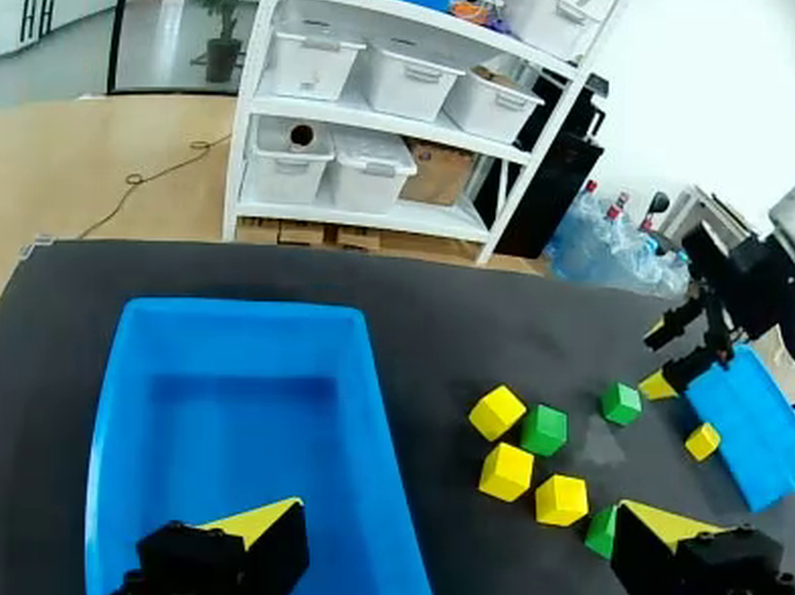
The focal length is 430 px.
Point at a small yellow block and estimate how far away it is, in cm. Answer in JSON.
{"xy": [508, 464], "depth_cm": 30.8}
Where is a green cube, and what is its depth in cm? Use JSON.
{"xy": [545, 434], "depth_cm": 34.5}
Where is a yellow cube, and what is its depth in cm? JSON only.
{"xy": [494, 413], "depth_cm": 34.1}
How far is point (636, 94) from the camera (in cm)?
183.9
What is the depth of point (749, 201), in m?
2.586
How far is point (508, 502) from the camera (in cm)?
31.9
